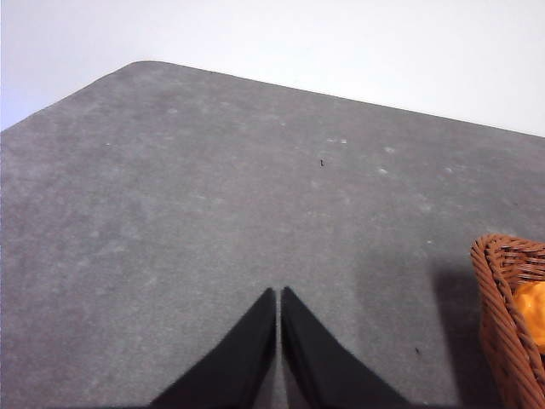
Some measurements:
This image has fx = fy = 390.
- distance camera the spot at (450, 273)
[inches] Number only.
= 13.6
- distance camera the spot at (457, 121)
[inches] Number only.
= 28.6
- distance camera the spot at (529, 391)
[inches] Number only.
= 7.1
